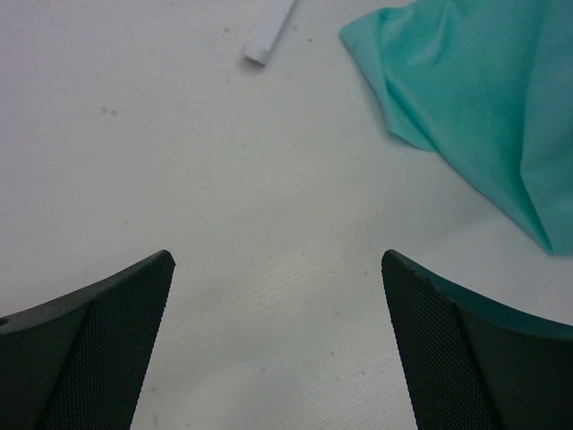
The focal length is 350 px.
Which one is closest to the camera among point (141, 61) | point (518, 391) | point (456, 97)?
point (518, 391)

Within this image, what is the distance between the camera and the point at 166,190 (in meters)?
0.360

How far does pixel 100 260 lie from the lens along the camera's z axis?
0.326 metres

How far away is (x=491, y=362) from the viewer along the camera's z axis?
0.071 meters

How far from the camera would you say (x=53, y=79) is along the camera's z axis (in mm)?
391

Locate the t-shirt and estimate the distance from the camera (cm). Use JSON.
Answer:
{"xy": [474, 98], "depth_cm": 45.0}

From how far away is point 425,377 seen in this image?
104 millimetres

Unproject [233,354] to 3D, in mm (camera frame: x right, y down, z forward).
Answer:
(-53, 122, 311)

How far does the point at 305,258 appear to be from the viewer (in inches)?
13.84

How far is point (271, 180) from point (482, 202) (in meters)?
0.246

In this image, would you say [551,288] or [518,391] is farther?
[551,288]

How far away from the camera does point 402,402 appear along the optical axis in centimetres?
31.3

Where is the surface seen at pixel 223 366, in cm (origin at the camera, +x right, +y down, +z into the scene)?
(-6.1, 13.1, 30.6)

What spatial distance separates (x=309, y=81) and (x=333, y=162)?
0.117 meters

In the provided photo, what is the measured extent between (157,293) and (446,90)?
451mm

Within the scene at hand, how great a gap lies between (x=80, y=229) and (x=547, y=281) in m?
0.488

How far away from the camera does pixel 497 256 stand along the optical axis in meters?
0.379

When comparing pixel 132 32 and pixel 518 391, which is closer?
pixel 518 391
